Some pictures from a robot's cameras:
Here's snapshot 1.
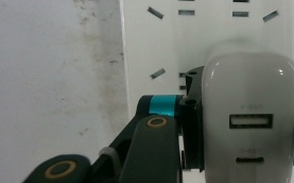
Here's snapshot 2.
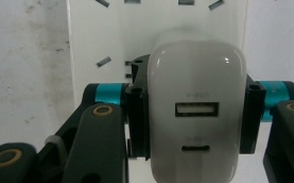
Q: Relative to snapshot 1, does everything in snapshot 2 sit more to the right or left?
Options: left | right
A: left
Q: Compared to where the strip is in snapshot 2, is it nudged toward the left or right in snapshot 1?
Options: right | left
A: right
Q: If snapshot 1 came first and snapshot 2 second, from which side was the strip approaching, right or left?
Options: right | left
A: right
